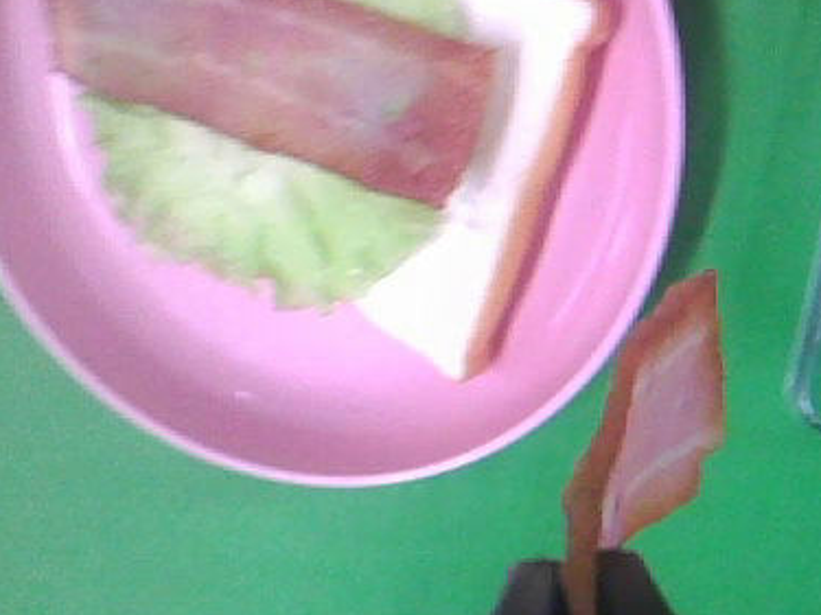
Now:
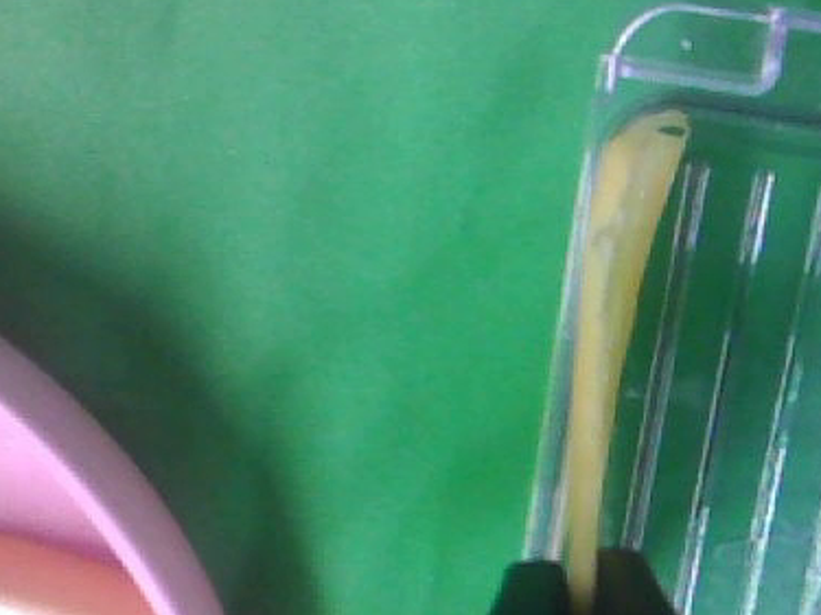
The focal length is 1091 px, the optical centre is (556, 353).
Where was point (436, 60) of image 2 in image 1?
out of view
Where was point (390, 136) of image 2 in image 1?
out of view
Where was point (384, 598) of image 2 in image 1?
[762, 24]
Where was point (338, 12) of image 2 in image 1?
out of view
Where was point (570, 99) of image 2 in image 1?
out of view
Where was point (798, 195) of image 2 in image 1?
out of view
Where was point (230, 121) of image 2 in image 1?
out of view
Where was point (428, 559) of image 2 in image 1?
out of view
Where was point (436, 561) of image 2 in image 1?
out of view
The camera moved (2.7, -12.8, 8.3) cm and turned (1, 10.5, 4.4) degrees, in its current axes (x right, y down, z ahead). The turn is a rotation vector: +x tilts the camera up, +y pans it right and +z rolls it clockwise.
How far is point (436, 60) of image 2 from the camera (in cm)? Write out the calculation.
In image 1: out of view, so can't triangulate
Depth by eye ≈ 18.6 cm
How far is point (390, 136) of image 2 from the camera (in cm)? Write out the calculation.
In image 1: out of view, so can't triangulate
Depth by eye ≈ 18.9 cm
